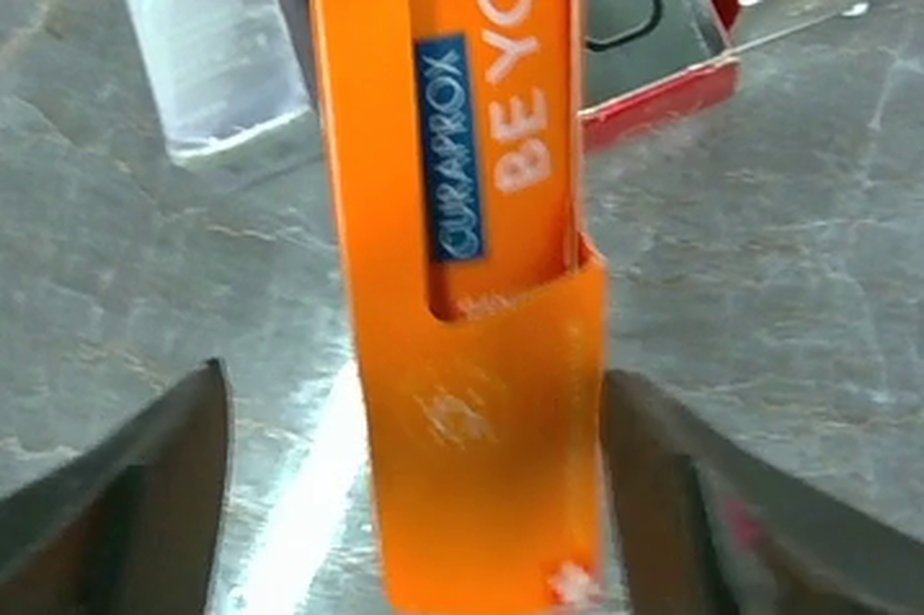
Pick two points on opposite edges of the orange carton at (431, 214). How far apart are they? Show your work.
Physical size: about 3.3 cm
Edge pixels: (337, 218), (580, 209)
Size in pixels = sqrt((580 - 337)^2 + (218 - 209)^2) = 243 px
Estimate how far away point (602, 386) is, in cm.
14.4
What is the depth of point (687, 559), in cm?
10.0
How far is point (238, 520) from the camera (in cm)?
30.8
